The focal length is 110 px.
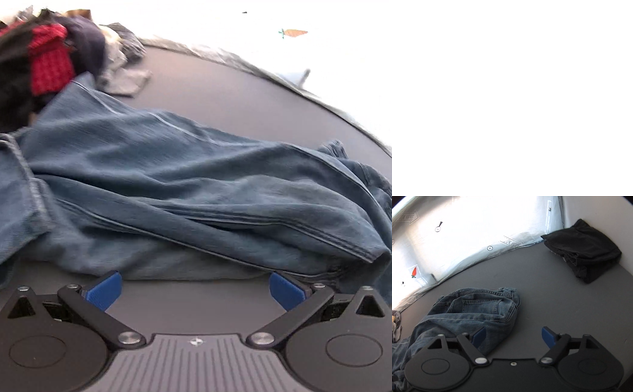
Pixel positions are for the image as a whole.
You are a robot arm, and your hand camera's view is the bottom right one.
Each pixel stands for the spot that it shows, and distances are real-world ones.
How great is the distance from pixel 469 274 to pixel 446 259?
21.5 centimetres

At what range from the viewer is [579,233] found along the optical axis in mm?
367

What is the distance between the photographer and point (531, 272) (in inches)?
15.11

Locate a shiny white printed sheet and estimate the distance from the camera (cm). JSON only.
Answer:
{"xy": [460, 233], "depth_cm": 44.6}

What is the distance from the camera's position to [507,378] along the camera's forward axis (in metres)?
0.04

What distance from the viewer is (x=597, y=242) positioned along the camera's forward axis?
0.33 m

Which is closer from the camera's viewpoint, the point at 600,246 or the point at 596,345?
the point at 596,345

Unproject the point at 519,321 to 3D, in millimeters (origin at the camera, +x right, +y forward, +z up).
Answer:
(11, 261, -51)

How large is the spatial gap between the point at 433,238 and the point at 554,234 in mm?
595

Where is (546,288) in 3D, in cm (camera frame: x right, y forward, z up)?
(9.5, 32.0, 3.6)

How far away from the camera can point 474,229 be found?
46.7 centimetres

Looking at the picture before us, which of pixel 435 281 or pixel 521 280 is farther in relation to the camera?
pixel 435 281

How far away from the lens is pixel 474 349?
67 mm

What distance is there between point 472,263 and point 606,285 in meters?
0.60

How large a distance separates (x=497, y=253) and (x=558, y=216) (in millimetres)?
471

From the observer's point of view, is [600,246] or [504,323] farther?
[600,246]

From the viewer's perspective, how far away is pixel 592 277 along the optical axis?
1.005 feet

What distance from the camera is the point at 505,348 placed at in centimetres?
22.2
